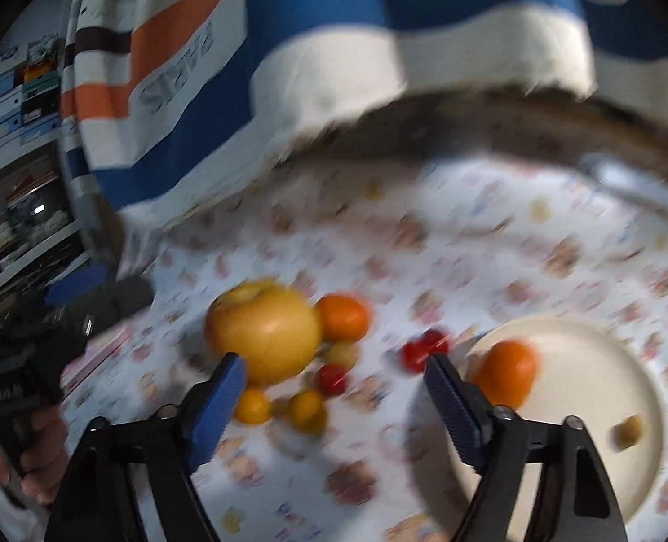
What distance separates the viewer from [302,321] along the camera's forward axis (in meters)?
0.187

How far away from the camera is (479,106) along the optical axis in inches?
6.55

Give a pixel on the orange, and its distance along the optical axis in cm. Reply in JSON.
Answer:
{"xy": [506, 374], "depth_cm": 13.1}

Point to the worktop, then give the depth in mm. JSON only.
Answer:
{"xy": [471, 257], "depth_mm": 201}

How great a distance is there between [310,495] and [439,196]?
0.720 ft

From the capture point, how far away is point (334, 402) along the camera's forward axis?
18.5 cm

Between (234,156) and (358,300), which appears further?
(358,300)

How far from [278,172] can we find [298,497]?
26.7 centimetres

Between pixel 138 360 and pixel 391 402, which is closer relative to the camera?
pixel 391 402

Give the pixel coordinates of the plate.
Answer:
[605,383]

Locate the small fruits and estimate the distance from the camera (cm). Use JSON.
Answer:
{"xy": [308, 405], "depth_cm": 15.8}

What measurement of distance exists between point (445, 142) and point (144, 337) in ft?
1.244

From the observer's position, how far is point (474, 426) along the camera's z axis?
6.4 cm

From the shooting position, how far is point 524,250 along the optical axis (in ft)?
0.571

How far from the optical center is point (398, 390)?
186mm

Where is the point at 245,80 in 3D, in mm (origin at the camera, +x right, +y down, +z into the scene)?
(-61, -133, 151)

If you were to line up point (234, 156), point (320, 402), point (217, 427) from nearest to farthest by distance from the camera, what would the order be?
1. point (217, 427)
2. point (320, 402)
3. point (234, 156)

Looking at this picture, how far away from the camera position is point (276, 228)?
28.5cm

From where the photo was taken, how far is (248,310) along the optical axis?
0.175 m

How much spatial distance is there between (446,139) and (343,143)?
0.150 m

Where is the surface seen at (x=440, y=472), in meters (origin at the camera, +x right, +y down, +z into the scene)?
(0.064, 0.120, 0.124)
